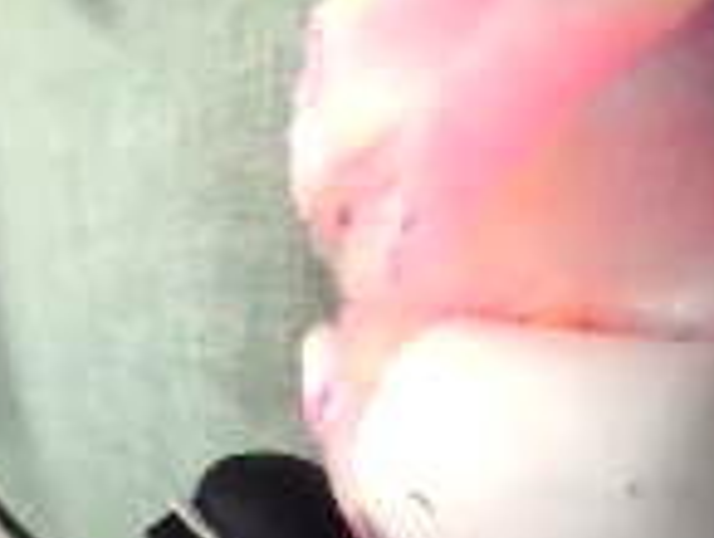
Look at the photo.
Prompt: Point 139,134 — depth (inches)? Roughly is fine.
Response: about 4 inches

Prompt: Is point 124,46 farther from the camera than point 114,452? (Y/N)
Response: N

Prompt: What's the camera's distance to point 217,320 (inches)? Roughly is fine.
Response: about 4 inches

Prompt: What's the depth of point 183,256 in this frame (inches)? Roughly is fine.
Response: about 4 inches

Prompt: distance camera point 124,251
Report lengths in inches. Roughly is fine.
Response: about 4 inches

